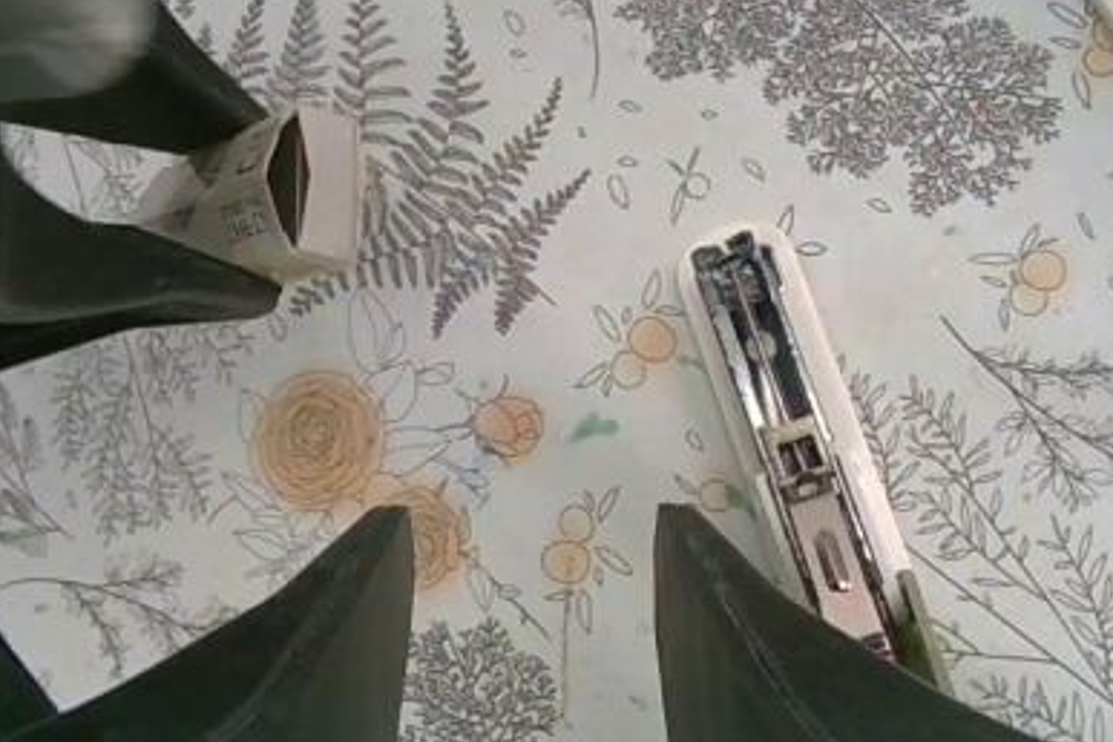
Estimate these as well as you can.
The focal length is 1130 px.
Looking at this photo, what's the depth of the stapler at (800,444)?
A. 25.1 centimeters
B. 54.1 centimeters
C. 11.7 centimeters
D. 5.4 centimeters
A

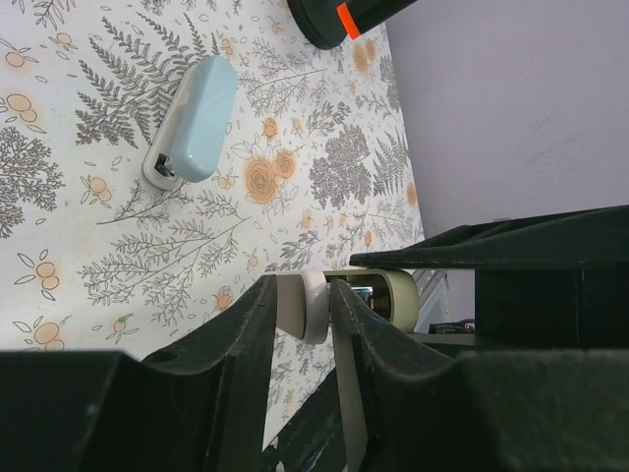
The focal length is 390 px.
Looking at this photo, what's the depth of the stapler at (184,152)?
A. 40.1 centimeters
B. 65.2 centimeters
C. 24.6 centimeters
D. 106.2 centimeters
C

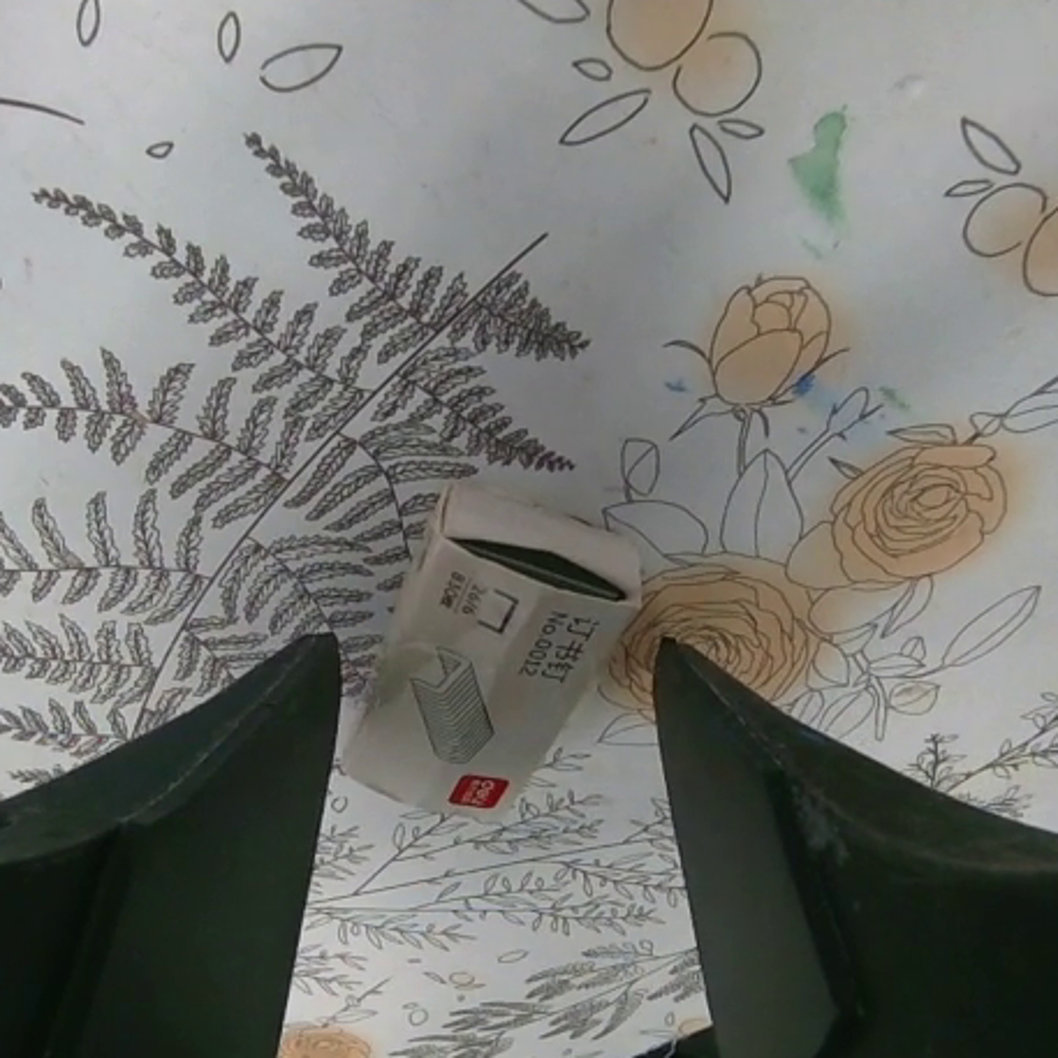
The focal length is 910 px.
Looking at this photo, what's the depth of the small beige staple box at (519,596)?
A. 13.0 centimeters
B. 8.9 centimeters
A

